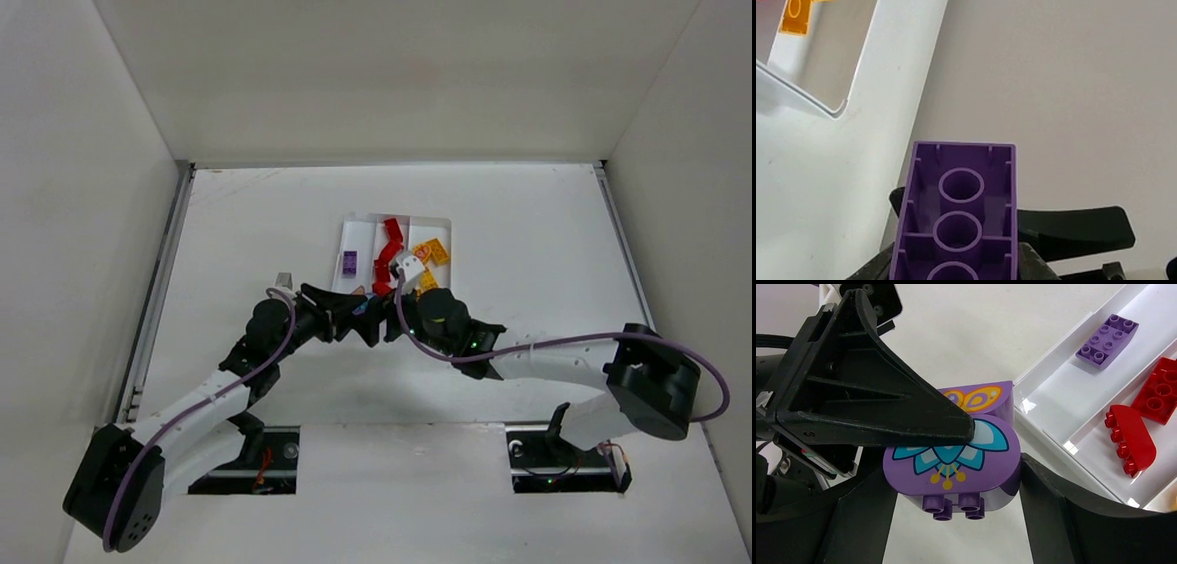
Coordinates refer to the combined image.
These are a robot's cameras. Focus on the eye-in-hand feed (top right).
Prompt: From the tips of the fingers, how far is it to the purple lego located at (x=954, y=253)?
A. 3.1 cm
B. 5.1 cm
C. 1.9 cm
Response: A.

